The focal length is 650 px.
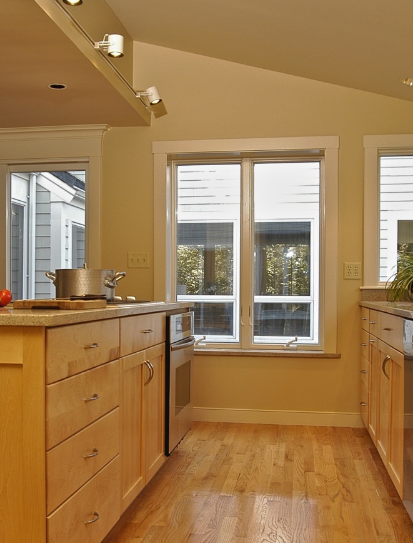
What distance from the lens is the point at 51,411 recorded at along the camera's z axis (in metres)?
1.68

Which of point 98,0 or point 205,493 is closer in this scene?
point 205,493

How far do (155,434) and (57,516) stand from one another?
129cm

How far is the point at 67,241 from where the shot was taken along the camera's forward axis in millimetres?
4655

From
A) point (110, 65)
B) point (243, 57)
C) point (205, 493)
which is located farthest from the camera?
point (243, 57)

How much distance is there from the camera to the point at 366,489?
3.08m

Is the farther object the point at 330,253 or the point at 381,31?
the point at 330,253

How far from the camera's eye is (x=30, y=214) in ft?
15.3

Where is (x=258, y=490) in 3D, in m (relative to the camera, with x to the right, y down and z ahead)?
(0.24, 1.01, 3.04)

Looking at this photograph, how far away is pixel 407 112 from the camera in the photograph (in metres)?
4.36

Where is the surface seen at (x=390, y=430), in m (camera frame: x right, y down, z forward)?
(0.81, 0.70, 2.93)

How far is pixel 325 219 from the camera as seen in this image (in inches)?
175

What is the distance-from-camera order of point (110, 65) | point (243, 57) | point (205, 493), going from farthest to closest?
point (243, 57) → point (110, 65) → point (205, 493)

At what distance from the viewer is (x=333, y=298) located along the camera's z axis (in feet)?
14.5

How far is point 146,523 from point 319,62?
2.86m

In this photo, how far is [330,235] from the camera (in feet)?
14.5

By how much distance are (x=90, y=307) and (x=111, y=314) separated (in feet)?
0.28

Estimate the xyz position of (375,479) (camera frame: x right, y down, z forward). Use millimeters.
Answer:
(820, 1012, 3239)

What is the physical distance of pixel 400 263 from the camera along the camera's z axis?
4324 mm

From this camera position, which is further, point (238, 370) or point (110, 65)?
point (238, 370)

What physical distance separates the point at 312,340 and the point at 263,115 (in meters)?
1.59

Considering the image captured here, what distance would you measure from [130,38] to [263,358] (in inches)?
93.7

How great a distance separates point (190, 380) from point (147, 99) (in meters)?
1.84
